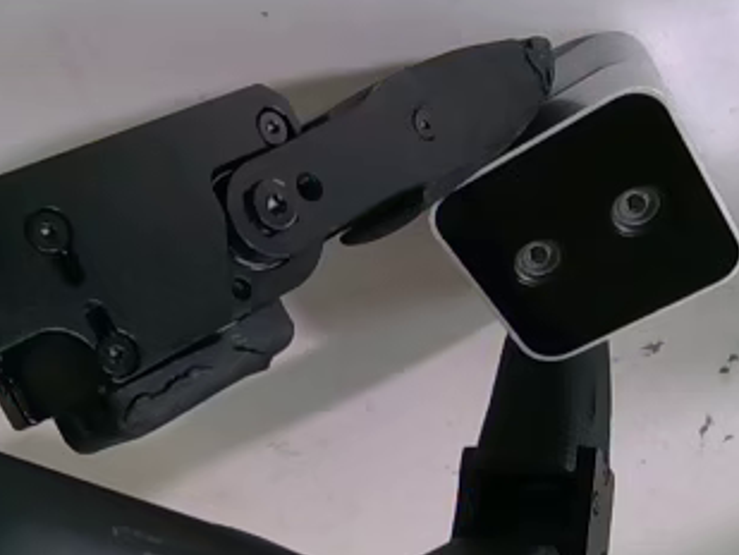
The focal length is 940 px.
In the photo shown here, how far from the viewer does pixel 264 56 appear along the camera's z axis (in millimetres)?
166

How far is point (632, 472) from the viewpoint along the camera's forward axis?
244 mm

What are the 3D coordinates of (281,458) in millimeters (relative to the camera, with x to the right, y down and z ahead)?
(-24, 49, 252)

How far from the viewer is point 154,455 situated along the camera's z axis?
0.832 ft

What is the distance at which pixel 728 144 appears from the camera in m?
0.169

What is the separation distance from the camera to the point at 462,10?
0.513 feet

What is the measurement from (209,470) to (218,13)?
0.454ft

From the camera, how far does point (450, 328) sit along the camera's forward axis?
21.0cm

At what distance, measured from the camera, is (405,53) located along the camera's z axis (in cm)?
16.3

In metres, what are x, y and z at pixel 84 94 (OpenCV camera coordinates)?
(-0.051, -0.033, 0.175)

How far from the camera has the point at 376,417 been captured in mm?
235

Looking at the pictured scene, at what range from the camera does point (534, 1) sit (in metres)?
0.154

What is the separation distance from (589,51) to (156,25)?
72 mm

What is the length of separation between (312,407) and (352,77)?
0.096 meters

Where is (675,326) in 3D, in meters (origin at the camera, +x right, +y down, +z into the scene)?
(0.067, 0.011, 0.203)
